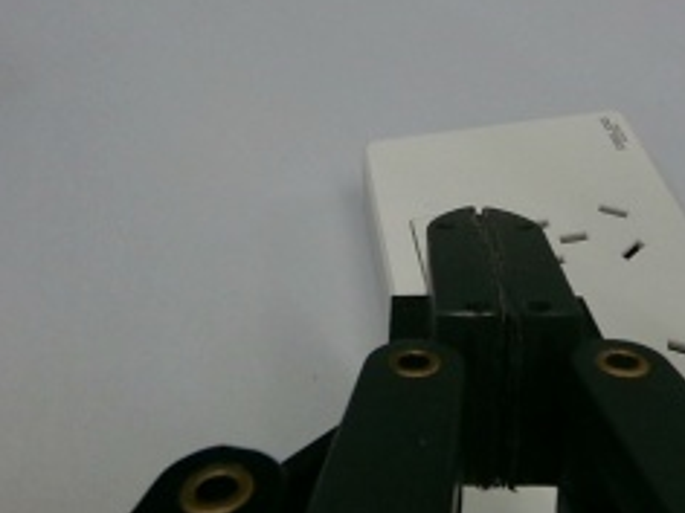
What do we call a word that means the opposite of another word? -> An antonym
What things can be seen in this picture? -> A gripper with brass-coloured rings at its joints and a flat object with small slots are in view, on a plain pale surface.
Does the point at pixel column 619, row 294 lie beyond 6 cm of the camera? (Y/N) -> Y
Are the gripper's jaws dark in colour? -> Yes, the gripper's jaws are dark.
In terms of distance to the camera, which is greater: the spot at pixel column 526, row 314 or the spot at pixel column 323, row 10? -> the spot at pixel column 323, row 10
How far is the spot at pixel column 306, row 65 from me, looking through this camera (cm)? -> 25.6 cm
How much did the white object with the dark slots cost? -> The photo can't show what it cost.
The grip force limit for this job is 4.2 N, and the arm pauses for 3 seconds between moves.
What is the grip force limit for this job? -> The grip force limit is 4.2 N.
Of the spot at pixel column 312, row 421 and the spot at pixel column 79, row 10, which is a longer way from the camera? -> the spot at pixel column 79, row 10
